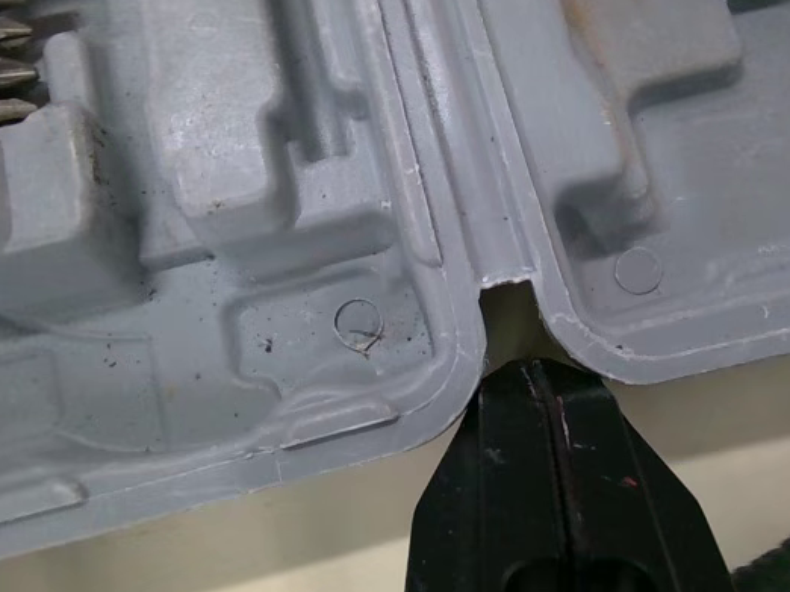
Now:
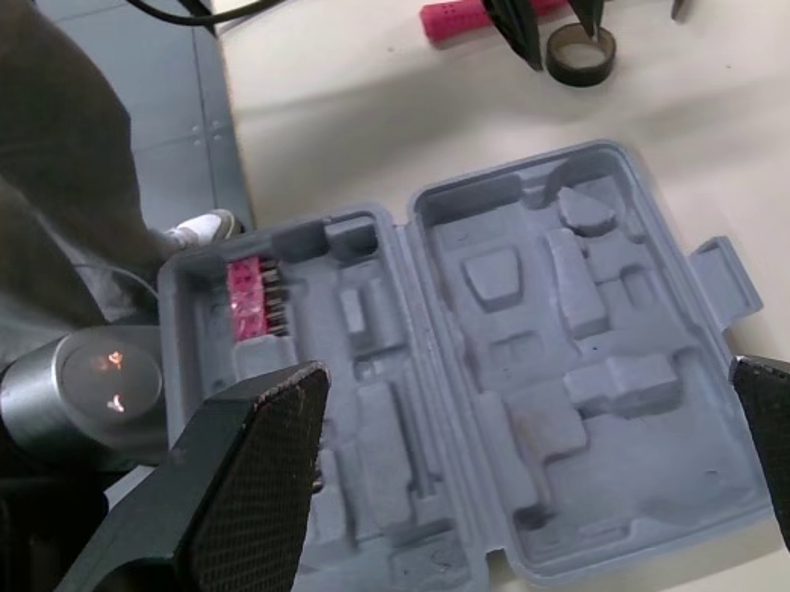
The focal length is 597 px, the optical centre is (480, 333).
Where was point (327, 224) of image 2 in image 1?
out of view
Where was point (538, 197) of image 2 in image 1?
out of view
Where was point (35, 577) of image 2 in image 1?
out of view
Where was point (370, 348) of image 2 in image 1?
out of view
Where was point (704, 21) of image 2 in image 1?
out of view
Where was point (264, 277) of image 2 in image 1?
out of view
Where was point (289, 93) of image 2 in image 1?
out of view
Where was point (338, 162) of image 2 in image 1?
out of view
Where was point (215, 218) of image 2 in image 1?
out of view
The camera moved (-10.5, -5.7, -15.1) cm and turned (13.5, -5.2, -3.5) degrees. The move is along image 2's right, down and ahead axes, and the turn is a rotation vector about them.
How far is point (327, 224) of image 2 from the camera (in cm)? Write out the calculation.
In image 1: out of view, so can't triangulate
Depth by eye ≈ 30.0 cm
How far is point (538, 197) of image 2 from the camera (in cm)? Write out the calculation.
In image 1: out of view, so can't triangulate
Depth by eye ≈ 31.0 cm
